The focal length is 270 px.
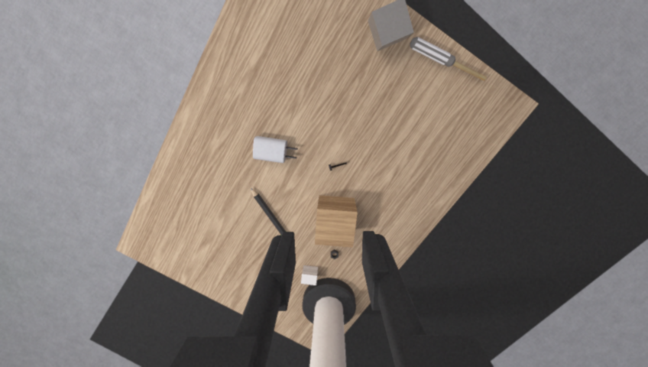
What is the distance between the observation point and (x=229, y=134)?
0.39m

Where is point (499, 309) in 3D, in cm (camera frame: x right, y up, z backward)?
(30.0, -21.5, -46.1)

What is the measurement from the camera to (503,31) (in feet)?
3.54

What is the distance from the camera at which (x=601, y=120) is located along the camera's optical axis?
1.17 meters

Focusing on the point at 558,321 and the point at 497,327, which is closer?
the point at 497,327

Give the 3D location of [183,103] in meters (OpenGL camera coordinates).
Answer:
(-0.195, 0.111, -0.374)

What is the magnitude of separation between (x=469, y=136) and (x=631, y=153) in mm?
1436

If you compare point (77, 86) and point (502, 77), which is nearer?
point (502, 77)

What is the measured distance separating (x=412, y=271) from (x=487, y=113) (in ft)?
0.87

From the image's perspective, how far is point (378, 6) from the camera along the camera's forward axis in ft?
1.09

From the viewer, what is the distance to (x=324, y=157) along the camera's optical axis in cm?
39.1

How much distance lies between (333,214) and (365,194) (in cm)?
7.3

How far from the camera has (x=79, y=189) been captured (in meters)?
1.34

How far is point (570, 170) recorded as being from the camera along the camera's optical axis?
387mm

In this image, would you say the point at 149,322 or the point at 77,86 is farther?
the point at 77,86

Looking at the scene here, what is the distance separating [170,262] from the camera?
45.3cm

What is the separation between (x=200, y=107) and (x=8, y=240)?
6.233ft
